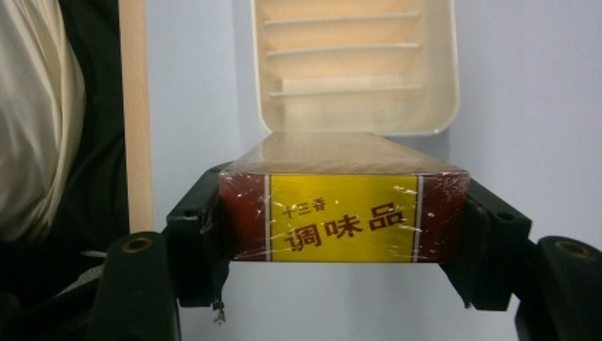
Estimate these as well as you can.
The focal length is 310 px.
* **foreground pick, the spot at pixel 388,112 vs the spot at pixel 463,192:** The spot at pixel 463,192.
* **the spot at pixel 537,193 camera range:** 12.1 inches.
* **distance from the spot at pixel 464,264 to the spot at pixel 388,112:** 9.8 inches.
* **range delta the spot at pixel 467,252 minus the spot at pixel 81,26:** -10.3 inches.
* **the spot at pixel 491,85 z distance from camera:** 12.0 inches.
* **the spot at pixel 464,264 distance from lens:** 2.8 inches.
